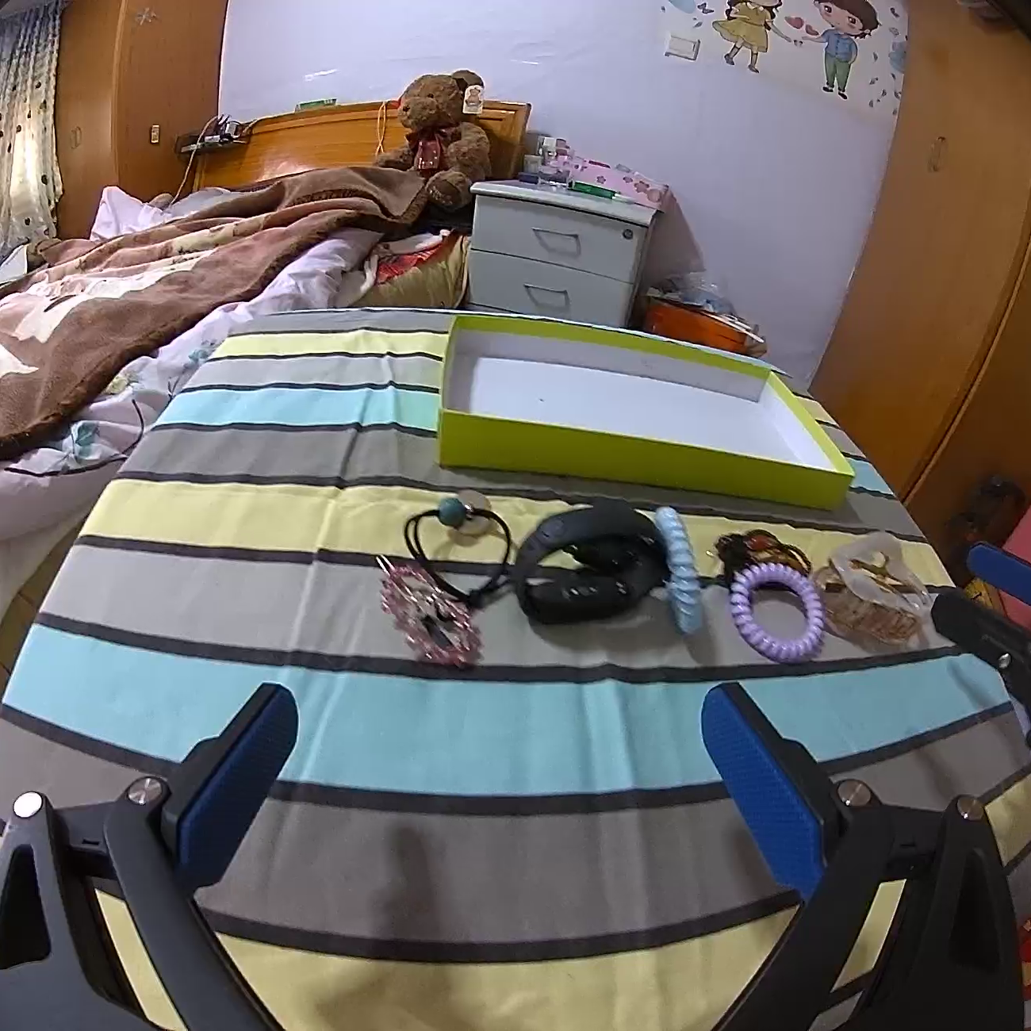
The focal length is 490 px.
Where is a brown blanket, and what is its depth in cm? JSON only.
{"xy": [128, 305], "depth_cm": 50.3}
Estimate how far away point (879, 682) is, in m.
0.192
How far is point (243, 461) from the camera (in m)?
0.248
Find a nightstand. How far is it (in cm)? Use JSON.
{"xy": [550, 252], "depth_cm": 94.0}
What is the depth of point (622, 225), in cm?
84.3
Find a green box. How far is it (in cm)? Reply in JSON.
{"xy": [537, 395], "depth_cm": 32.5}
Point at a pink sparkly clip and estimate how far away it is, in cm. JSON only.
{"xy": [435, 624], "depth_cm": 19.2}
